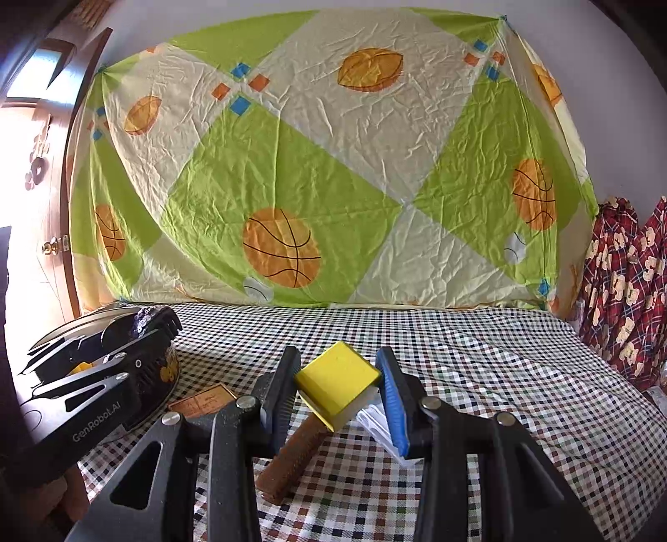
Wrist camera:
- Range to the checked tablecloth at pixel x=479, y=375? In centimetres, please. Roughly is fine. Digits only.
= 28
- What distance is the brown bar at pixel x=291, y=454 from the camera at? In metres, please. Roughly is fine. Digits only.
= 0.16
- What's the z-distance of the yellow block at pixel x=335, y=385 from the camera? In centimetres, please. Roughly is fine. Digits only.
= 10
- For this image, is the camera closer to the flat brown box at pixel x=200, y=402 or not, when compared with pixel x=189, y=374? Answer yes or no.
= yes
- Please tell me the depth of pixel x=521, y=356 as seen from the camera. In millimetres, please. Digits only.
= 302
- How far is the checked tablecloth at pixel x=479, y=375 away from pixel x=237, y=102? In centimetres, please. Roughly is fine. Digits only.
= 64
